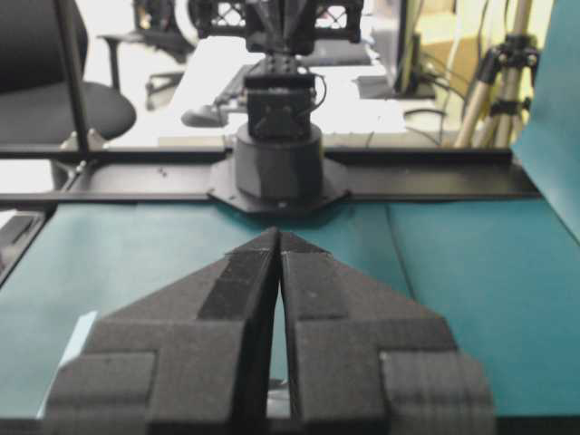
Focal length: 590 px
Locate an office chair and estimate the distance from the camera (metres). Answer: <54, 101>, 1.818m
Would you say the point at <185, 294> lies more than 0.04m from where the camera is? Answer: Yes
